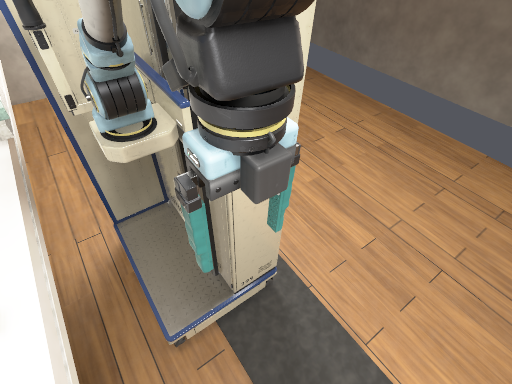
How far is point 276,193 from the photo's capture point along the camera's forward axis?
0.700ft

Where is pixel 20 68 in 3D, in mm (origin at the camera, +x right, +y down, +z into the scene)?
(-2204, -1156, 2654)

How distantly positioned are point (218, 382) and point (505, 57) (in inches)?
142.12

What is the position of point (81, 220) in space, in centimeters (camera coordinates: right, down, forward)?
(-111.7, 18.2, 181.6)

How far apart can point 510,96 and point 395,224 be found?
7.002 ft

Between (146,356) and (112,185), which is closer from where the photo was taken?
(146,356)

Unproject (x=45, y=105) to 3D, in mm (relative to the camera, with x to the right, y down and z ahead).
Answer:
(-2083, -856, 2806)

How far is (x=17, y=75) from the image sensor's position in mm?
2672

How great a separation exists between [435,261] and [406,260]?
0.577 ft

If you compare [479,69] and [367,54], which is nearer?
[479,69]

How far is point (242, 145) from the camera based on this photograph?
0.181 meters

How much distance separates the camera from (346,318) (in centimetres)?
144.1

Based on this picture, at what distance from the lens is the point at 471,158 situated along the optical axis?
2461mm

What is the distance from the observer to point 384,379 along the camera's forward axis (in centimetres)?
125.0

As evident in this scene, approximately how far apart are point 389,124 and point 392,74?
1.260 metres

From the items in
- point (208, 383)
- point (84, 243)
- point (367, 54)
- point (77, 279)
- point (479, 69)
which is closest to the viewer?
point (208, 383)

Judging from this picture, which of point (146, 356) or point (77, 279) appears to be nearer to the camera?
point (146, 356)

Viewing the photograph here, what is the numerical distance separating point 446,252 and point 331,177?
0.890m

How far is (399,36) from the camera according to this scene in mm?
3398

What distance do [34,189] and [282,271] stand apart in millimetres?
1810

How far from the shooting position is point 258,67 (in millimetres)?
158

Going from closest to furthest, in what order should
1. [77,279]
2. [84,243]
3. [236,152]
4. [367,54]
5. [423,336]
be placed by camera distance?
[236,152], [423,336], [77,279], [84,243], [367,54]

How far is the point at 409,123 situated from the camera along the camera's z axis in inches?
111.84
